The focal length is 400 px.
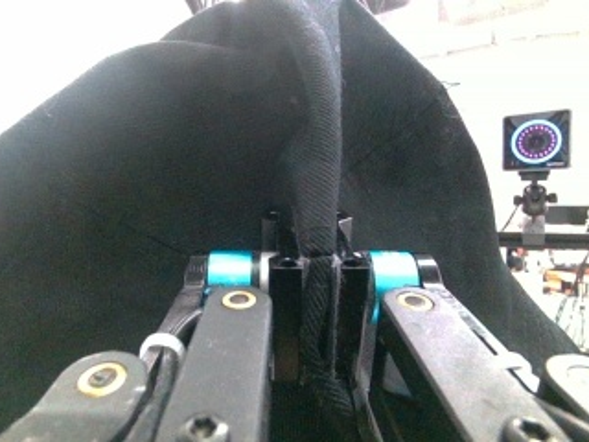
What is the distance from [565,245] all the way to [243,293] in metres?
1.085

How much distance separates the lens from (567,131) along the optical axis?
2.831ft

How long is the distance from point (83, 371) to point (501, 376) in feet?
0.204

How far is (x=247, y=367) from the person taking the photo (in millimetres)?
59

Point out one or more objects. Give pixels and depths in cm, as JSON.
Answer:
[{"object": "folded brim", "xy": [321, 277], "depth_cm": 9.1}]

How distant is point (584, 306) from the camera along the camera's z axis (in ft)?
8.508

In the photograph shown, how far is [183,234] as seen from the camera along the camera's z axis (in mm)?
154

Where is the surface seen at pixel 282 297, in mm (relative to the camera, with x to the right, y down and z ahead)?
(-3, 17, 87)

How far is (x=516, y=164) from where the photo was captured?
92.2 cm

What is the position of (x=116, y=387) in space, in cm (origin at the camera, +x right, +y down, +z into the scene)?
(-2.6, 2.4, 5.6)

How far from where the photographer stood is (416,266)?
0.303 feet

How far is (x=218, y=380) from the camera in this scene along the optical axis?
0.184 feet

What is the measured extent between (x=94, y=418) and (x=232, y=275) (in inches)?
1.72

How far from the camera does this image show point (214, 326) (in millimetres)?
68
